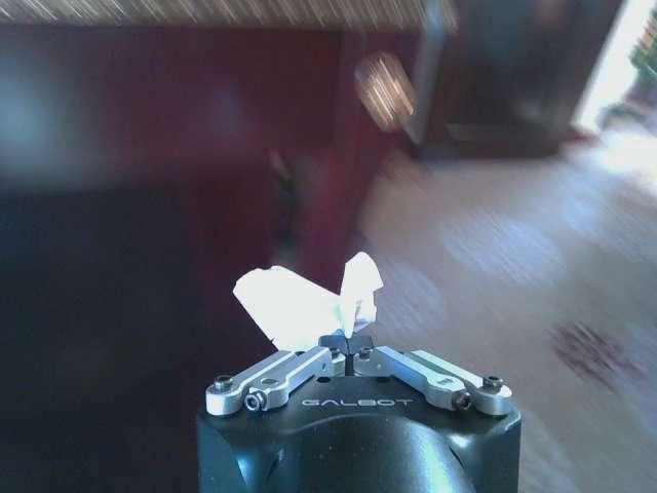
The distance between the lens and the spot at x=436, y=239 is 1.442 meters.
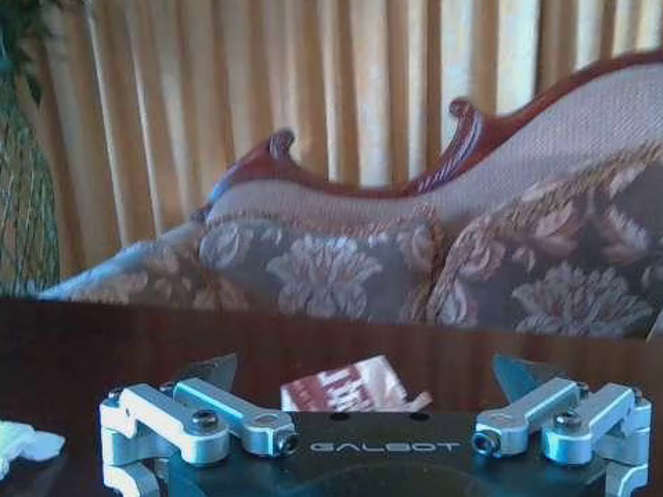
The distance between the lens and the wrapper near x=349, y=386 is 0.367 meters.
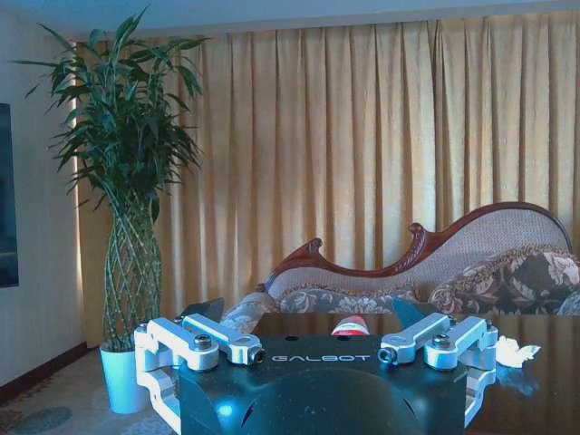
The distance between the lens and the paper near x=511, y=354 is 0.555 meters.
